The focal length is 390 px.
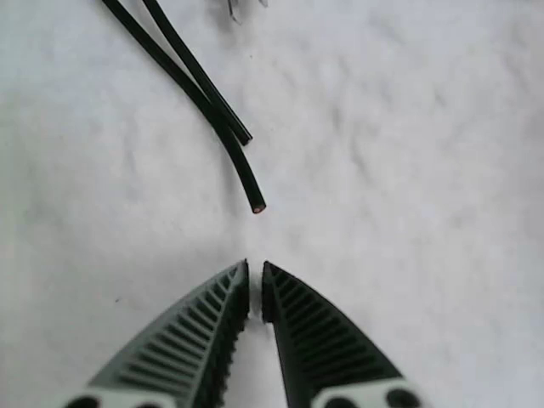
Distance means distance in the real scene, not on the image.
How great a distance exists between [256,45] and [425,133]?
8.4cm

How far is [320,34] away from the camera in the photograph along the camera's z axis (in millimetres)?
172

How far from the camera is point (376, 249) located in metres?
0.16

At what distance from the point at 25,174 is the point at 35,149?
1.2cm

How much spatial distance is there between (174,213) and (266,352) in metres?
0.07

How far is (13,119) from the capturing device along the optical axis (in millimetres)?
167

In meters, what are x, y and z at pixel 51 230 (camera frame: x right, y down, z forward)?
(-0.090, 0.013, 0.163)

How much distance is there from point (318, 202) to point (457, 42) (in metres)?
0.10

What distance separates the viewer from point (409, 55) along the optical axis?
173 millimetres

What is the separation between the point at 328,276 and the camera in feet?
0.53

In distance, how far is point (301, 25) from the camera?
17.2 centimetres

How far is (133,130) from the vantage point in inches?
6.50

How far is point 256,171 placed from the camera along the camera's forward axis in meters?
0.17

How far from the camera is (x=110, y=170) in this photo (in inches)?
6.44

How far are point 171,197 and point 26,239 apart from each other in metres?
0.07

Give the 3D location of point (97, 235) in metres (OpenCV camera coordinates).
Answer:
(-0.070, 0.015, 0.162)

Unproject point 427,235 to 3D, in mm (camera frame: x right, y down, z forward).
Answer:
(69, 15, 163)

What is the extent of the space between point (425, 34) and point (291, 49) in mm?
61
